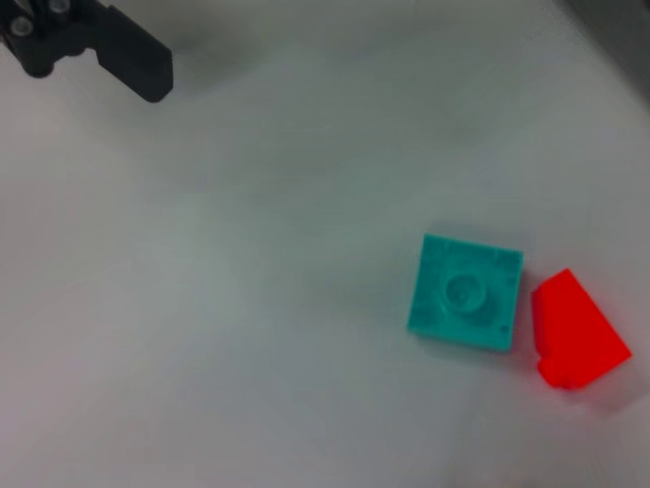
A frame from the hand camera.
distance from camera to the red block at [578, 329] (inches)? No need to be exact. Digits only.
7
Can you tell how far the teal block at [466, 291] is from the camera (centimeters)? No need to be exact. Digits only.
20
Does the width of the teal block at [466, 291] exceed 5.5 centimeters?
no
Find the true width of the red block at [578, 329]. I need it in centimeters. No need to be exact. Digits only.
2
